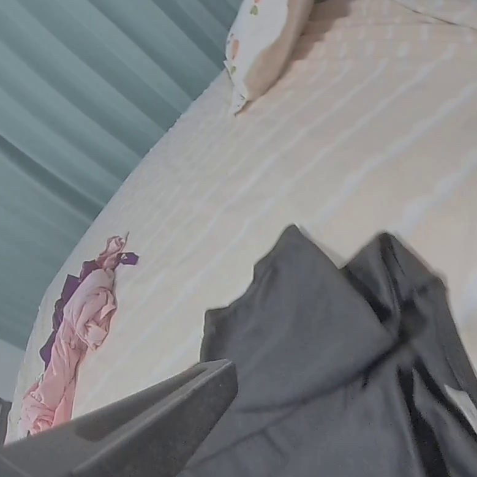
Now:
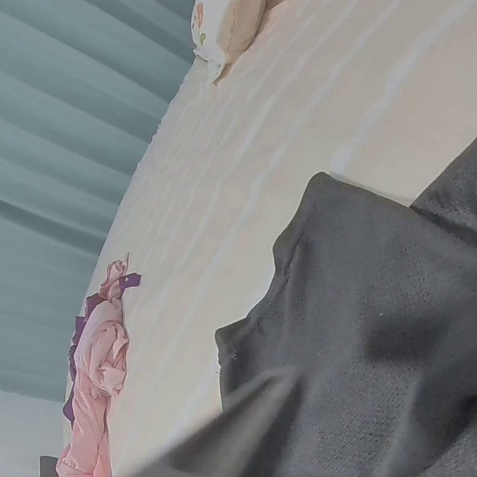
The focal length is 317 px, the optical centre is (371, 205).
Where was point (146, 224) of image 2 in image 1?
[151, 213]
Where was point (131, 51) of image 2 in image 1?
[168, 43]
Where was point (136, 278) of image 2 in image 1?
[134, 258]
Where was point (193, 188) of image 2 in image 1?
[200, 202]
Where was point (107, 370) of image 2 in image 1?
[92, 327]
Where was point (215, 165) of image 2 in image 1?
[220, 191]
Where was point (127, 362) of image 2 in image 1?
[110, 325]
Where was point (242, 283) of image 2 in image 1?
[225, 287]
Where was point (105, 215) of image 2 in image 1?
[107, 186]
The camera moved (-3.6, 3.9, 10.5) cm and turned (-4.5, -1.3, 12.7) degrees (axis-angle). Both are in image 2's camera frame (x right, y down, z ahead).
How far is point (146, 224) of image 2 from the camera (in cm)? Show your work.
In image 1: (151, 213)
Lens distortion: too large to triangulate
Depth by eye ≈ 51.5 cm
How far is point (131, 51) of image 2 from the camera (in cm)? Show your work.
In image 1: (168, 43)
Lens distortion: too large to triangulate
Depth by eye ≈ 106.5 cm
